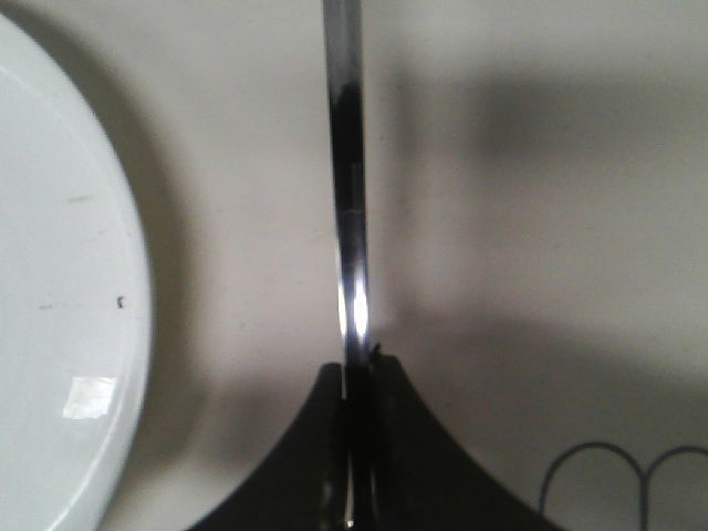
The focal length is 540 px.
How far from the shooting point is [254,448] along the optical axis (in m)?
0.139

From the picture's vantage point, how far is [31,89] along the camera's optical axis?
0.141 meters

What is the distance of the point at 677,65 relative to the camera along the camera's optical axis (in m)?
0.140

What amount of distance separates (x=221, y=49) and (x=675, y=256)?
0.129 meters

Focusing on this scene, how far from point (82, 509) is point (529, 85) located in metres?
0.157

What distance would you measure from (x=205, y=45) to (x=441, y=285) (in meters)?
0.090

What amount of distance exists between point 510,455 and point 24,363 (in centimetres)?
12.9

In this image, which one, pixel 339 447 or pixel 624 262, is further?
pixel 624 262

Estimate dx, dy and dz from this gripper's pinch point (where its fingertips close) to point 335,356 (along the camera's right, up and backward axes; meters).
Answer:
(-0.007, 0.005, -0.025)

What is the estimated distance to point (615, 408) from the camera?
0.136 meters

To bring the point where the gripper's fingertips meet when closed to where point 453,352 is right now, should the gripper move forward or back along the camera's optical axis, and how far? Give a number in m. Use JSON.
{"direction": "forward", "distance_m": 0.023}

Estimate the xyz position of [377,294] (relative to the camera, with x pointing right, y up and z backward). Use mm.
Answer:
(7, -11, -141)

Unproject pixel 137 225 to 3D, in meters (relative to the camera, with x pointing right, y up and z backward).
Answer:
(-0.052, 0.007, -0.133)

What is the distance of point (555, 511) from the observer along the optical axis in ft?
0.444

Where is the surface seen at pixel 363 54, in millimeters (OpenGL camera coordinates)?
(3, 53, -147)

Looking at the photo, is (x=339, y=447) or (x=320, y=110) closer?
(x=339, y=447)

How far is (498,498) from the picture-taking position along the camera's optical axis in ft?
0.219

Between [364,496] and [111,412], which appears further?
[111,412]

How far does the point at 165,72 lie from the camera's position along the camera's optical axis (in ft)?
0.486

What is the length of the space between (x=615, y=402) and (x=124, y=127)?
0.146 m

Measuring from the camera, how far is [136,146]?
0.148m

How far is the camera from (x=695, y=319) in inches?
5.34

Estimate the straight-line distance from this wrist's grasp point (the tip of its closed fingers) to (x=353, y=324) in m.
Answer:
0.020

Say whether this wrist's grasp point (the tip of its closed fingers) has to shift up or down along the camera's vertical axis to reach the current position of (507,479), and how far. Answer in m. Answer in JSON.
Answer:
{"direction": "down", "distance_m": 0.024}

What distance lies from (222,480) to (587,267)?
0.351ft
